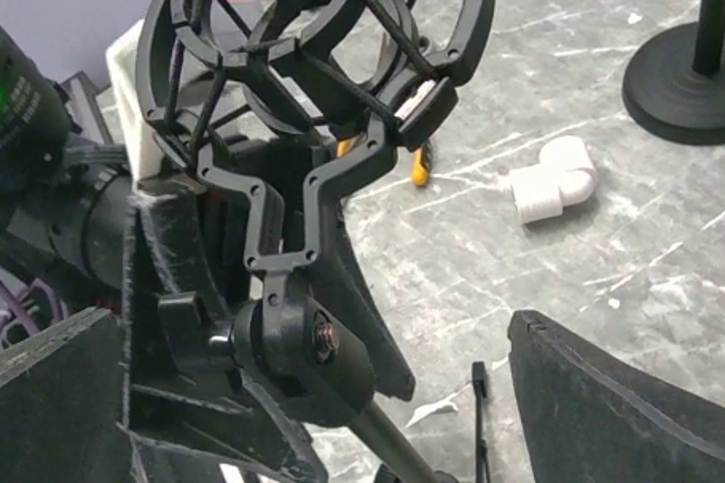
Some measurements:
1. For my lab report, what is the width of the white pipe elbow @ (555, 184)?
5.8cm
